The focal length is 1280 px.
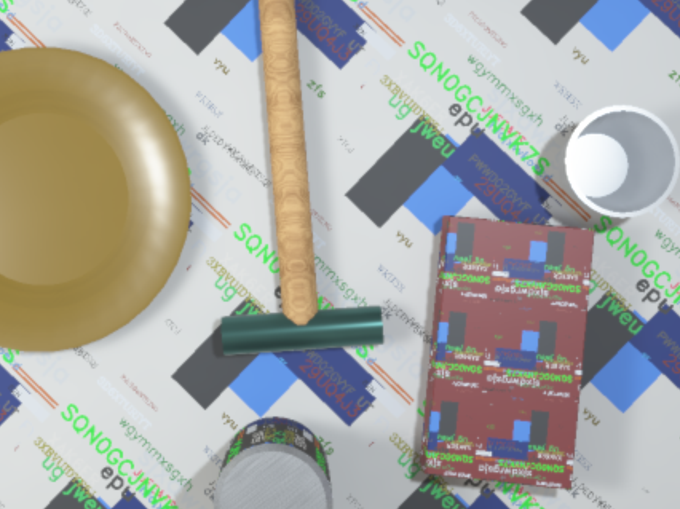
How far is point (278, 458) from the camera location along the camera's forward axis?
0.797 meters

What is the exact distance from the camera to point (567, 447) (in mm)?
874

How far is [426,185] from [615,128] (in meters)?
0.132

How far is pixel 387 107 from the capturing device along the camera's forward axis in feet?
2.956

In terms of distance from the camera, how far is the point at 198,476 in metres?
0.906

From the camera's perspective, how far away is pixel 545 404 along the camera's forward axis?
87.2 cm

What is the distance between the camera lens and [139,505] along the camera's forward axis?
2.970ft

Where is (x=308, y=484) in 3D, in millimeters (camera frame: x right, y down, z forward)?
(-20, 141, 798)

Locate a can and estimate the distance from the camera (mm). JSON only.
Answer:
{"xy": [273, 490], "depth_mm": 797}

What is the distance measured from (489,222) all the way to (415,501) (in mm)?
204

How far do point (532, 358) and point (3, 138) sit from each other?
1.297 ft

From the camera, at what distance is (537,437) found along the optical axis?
87.3 cm

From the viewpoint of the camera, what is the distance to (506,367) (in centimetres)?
87.0

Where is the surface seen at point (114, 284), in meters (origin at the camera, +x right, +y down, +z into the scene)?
(-0.158, 0.022, 0.888)
